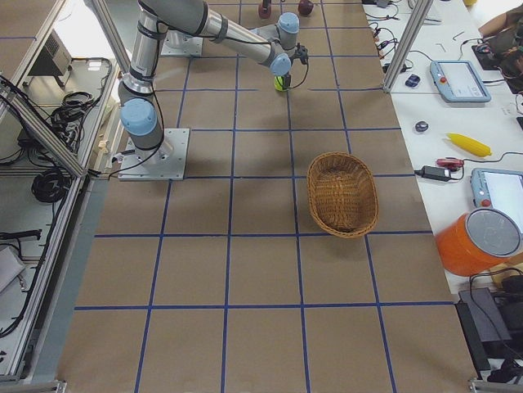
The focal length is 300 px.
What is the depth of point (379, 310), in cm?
93.3
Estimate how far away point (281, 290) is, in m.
0.969
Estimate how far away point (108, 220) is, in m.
1.090
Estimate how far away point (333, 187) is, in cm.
113.3
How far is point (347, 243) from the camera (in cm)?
104.4
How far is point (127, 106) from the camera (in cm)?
103.7
